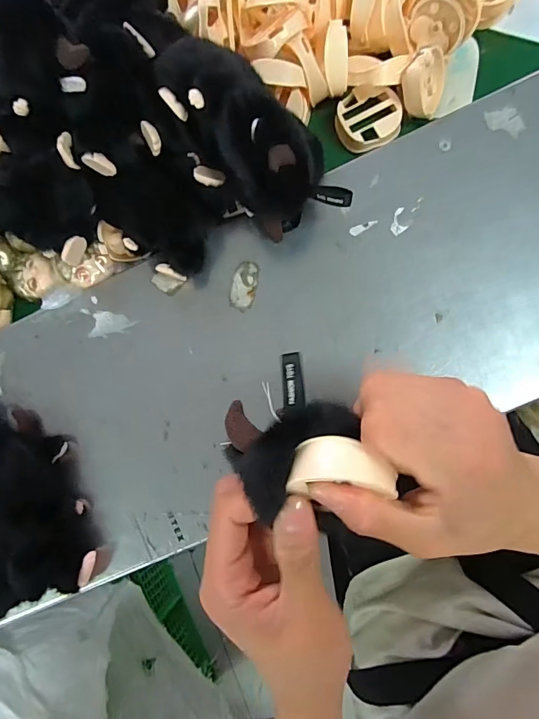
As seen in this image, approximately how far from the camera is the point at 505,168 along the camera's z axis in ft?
1.120

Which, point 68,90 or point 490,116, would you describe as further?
point 490,116

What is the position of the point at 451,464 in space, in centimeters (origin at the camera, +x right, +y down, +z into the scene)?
(7.6, 4.4, 17.7)

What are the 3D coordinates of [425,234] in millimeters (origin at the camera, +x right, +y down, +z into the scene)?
(127, -102, 345)

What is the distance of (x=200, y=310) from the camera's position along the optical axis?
36.6cm

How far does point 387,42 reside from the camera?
36.8 centimetres

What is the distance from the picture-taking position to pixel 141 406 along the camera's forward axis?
0.360 meters

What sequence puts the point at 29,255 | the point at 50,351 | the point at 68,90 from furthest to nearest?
the point at 29,255
the point at 50,351
the point at 68,90

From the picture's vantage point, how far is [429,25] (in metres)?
0.361

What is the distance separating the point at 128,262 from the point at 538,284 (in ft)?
1.159

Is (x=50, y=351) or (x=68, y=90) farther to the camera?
(x=50, y=351)

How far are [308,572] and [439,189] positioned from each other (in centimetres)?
30.4

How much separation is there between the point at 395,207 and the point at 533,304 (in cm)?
13.2

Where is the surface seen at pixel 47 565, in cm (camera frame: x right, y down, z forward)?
(-17.0, 15.9, 32.8)

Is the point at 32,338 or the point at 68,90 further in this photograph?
the point at 32,338

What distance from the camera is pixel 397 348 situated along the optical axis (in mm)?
336

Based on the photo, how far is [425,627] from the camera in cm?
39.3

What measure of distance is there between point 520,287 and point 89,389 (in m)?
0.360

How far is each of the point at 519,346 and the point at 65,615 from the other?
2.122ft

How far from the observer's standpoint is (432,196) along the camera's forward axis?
0.348 meters

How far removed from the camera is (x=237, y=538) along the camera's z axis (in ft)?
0.727

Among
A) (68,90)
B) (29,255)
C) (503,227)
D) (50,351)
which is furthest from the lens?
(29,255)

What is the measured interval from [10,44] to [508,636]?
58.3cm
